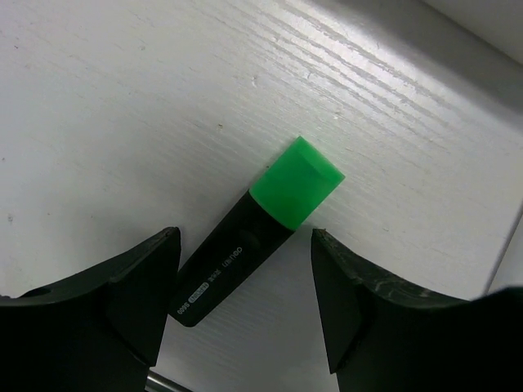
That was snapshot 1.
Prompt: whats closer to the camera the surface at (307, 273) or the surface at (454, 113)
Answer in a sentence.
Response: From the camera's viewpoint, the closer of the surface at (307, 273) and the surface at (454, 113) is the surface at (454, 113).

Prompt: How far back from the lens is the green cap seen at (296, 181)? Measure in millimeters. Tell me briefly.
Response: The green cap seen at (296, 181) sits 131mm from the camera.

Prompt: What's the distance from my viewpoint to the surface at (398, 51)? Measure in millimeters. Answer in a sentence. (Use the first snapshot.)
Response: The distance from the camera to the surface at (398, 51) comes out to 130mm.

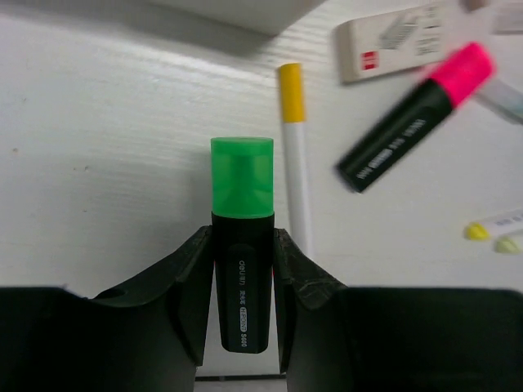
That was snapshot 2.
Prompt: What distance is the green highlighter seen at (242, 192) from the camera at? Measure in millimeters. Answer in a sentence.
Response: From where the picture was taken, the green highlighter seen at (242, 192) is about 123mm away.

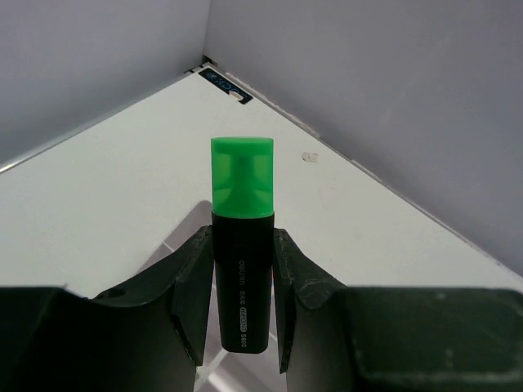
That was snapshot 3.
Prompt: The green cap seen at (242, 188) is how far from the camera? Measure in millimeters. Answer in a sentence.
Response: The camera depth at the green cap seen at (242, 188) is 123mm.

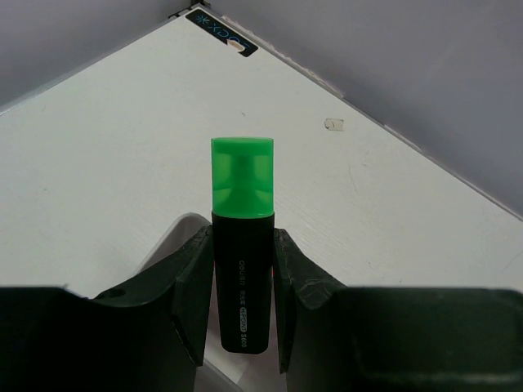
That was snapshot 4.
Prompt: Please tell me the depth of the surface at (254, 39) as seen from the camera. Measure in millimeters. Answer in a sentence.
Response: Seen from the camera, the surface at (254, 39) lies at a depth of 488mm.

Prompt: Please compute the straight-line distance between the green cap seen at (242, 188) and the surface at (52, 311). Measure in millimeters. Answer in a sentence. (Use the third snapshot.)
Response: The segment joining the green cap seen at (242, 188) and the surface at (52, 311) has a length of 90mm.

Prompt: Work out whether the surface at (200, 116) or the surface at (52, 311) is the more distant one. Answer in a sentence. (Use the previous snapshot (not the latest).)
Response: Of the surface at (200, 116) and the surface at (52, 311), the one sitting further away is the surface at (200, 116).

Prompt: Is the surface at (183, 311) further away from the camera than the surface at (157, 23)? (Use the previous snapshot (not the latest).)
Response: No.

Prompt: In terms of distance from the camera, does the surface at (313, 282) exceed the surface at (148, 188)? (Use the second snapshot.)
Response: No.

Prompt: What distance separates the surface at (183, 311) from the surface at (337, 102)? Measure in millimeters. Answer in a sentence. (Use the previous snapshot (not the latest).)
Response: The distance separating the surface at (183, 311) and the surface at (337, 102) is roughly 540mm.

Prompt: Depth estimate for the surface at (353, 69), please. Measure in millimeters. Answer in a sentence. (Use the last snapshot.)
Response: The distance from the camera to the surface at (353, 69) comes out to 453mm.

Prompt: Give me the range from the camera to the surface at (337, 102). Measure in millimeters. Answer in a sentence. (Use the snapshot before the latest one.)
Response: The photo places the surface at (337, 102) at a depth of 559mm.

